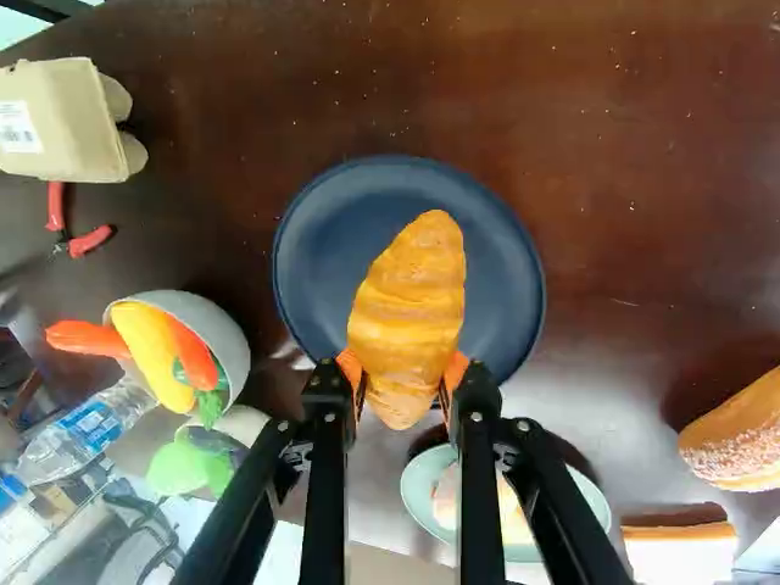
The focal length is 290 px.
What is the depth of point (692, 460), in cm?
24.7
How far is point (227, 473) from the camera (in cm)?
34.6
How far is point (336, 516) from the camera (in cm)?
9.1
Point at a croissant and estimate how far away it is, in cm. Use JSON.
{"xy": [412, 294], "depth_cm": 13.8}
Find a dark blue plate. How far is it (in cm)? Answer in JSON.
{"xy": [502, 287], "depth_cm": 24.5}
